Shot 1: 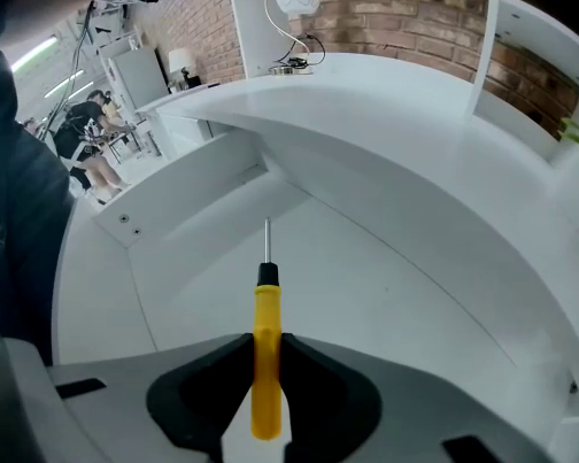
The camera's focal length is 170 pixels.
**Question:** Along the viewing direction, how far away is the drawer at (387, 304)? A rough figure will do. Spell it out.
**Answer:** Eighteen centimetres

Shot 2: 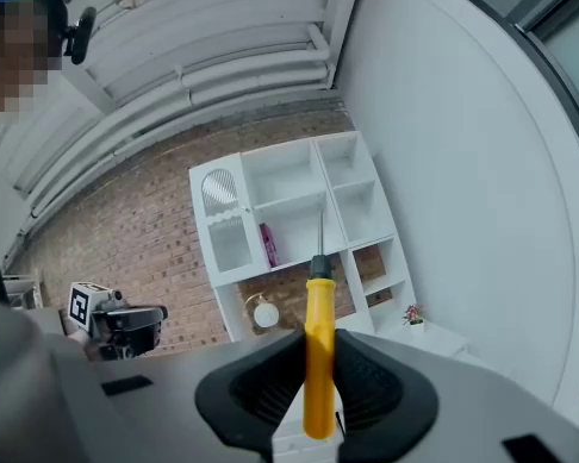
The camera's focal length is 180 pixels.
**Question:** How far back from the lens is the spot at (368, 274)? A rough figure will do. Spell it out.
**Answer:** One hundred thirty-seven centimetres

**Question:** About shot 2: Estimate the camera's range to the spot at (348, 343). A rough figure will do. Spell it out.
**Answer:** Eight centimetres

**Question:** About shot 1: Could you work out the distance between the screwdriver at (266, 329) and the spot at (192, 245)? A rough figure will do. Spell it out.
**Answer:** Twenty-three centimetres

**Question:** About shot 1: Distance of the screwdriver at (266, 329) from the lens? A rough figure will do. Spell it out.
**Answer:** Nine centimetres

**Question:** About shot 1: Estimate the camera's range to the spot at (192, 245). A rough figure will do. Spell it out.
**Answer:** Twenty-seven centimetres

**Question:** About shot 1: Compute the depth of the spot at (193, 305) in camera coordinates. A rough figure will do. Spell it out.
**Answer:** Twenty centimetres

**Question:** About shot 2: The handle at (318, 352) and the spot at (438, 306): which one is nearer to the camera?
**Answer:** The handle at (318, 352)

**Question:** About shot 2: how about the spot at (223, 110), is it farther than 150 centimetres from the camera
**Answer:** Yes

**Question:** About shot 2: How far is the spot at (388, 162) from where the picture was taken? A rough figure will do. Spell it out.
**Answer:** One hundred forty centimetres

